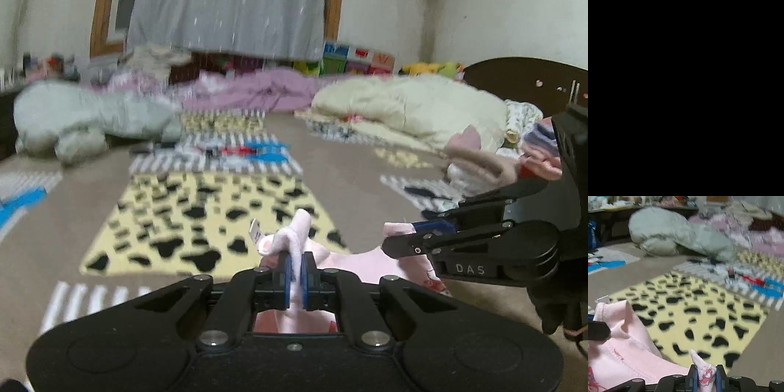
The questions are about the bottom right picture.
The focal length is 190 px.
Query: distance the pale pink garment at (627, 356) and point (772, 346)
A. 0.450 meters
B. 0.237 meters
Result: B
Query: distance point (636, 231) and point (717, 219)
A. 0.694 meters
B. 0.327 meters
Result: A
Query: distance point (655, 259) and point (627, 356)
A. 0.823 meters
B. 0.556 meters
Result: B
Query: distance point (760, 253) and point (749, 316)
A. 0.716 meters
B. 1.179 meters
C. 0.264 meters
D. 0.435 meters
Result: A
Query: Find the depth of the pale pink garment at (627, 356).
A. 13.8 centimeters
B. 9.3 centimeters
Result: A
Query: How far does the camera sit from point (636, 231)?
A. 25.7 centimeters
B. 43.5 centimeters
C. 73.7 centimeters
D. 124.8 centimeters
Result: C
